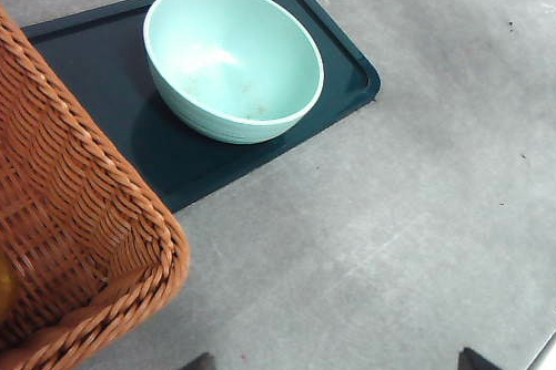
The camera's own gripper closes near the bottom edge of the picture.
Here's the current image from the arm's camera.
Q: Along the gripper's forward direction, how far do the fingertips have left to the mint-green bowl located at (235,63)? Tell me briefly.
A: The mint-green bowl located at (235,63): 31.6 cm.
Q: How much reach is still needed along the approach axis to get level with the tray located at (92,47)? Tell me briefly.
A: About 28.2 cm along the axis.
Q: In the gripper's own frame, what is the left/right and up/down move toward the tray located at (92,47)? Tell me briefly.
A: It's 17.6 cm to the left and 7.7 cm up.
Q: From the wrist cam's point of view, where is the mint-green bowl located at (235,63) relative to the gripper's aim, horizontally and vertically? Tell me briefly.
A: Adjust 8.2 cm to the left and 6.5 cm up.
